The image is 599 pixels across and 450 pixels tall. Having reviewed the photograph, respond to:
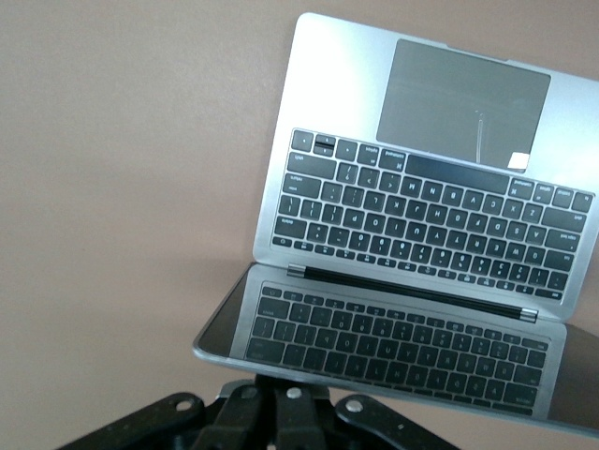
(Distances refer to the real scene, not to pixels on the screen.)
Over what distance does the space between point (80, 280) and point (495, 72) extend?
401 millimetres

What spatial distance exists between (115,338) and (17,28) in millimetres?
270

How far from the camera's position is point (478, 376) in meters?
0.21

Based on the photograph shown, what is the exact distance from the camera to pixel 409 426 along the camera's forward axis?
0.10 m

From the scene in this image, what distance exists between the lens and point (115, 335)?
329mm

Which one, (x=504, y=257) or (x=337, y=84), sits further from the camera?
(x=504, y=257)

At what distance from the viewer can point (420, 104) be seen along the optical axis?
11.91 inches

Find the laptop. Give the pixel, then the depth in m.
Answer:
[421, 217], 0.316 m

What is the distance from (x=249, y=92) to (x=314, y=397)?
9.78 inches

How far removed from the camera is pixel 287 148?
0.30m

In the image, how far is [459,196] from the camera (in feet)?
1.03

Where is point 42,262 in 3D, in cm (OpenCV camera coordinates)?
(-22.9, 3.0, 31.7)

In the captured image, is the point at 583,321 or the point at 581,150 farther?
the point at 583,321

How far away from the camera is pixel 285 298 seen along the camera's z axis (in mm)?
256

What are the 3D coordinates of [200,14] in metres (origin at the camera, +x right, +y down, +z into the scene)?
(-0.083, -0.175, 0.293)

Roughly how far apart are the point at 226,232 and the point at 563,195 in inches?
11.84

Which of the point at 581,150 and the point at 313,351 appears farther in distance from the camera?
the point at 581,150

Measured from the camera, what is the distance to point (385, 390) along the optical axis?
0.17 m
